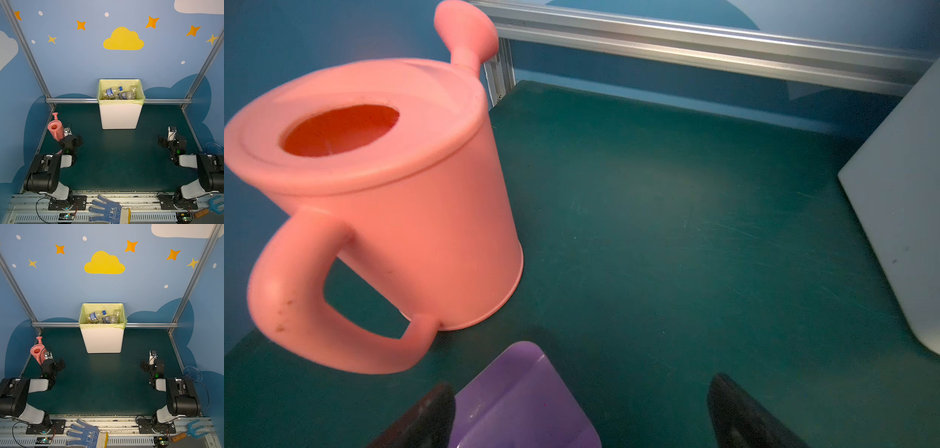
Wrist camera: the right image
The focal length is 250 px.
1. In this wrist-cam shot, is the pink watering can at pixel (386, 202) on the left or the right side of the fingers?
Left, I think.
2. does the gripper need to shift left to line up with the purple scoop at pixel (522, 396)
Yes
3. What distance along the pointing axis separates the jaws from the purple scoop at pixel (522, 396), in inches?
Approximately 0.9 inches.
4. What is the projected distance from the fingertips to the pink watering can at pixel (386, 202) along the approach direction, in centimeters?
Estimated 2.4 centimeters.
